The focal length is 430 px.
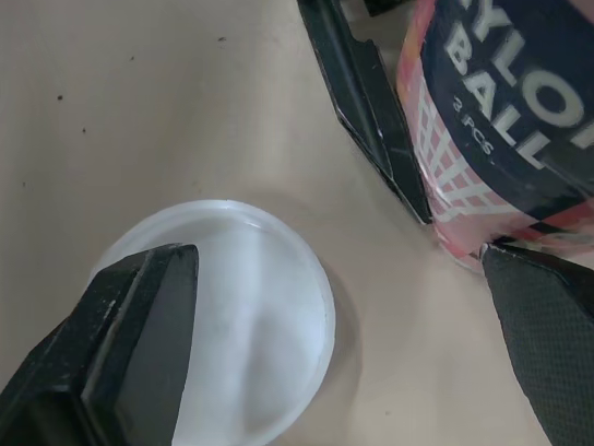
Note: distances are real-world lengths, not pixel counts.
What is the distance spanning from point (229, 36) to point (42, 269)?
0.097m

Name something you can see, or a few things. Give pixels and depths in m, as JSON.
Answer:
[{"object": "translucent white lid", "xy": [244, 330], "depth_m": 0.116}]

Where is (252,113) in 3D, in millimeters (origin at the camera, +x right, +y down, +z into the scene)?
(-15, -36, 140)

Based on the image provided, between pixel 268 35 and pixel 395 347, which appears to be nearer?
pixel 395 347

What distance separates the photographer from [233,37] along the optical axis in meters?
0.148

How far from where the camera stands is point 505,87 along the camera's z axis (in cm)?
6.0

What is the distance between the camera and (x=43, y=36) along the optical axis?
0.494 ft

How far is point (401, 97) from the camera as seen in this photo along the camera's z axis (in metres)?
0.105

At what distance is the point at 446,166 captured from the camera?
0.088m

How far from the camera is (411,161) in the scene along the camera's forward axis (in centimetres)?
11.2

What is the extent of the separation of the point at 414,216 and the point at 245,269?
49 mm

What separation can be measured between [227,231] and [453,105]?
68mm

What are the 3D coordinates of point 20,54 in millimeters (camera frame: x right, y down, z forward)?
(-98, -60, 149)

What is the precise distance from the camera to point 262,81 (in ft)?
0.471

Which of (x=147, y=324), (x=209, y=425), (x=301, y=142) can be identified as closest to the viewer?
(x=147, y=324)

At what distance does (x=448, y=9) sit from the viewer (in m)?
0.063

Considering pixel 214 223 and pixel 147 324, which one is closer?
pixel 147 324
